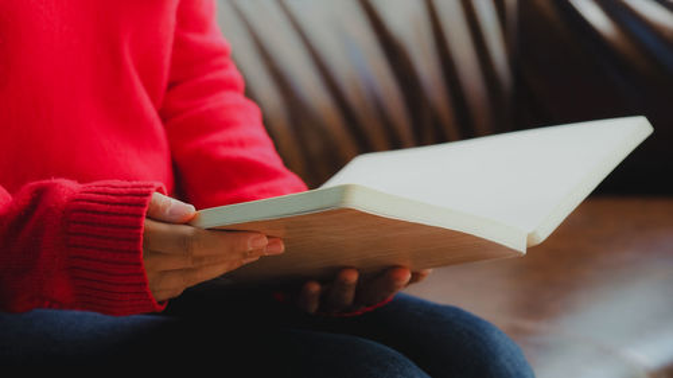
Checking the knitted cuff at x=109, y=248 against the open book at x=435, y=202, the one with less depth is the knitted cuff.
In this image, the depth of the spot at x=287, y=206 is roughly 31 inches.
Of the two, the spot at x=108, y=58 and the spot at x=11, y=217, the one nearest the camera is the spot at x=11, y=217.
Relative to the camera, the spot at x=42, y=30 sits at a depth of 42 inches.
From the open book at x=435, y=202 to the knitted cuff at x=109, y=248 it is 11 inches.
